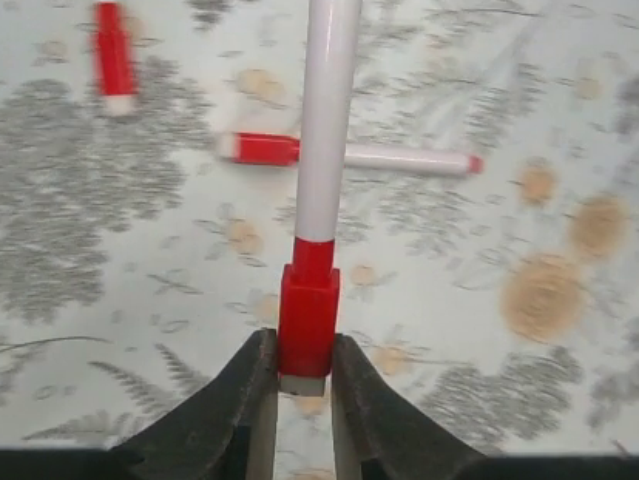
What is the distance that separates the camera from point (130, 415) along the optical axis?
25.3 centimetres

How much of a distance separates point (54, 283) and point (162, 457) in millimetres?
191

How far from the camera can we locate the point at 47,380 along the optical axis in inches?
9.63

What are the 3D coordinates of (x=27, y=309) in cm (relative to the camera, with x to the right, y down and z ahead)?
(-11.8, 2.8, 24.0)

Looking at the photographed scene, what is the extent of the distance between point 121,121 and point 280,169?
0.066 meters

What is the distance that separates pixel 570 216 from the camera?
0.282 m

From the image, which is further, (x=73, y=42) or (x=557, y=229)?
(x=557, y=229)

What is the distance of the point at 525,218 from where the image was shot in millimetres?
277

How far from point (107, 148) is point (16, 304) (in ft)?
0.238

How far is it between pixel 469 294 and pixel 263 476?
0.652 ft

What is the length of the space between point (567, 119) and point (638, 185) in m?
0.049

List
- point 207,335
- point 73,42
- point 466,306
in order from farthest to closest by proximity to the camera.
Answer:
point 466,306, point 207,335, point 73,42

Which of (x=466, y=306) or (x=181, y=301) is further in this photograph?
(x=466, y=306)

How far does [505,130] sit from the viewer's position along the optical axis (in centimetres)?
27.1

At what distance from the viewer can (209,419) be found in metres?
0.088

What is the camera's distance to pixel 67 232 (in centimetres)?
24.0

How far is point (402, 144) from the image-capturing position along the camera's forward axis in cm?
26.2

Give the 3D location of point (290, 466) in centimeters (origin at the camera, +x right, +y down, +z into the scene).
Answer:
(-1.3, 10.3, 26.9)

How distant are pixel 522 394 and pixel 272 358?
0.667ft

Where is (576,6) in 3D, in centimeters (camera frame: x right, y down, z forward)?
(11.3, -10.2, 27.1)

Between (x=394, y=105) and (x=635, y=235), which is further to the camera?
(x=635, y=235)

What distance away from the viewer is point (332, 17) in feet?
0.372

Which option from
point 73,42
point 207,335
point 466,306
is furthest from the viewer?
point 466,306
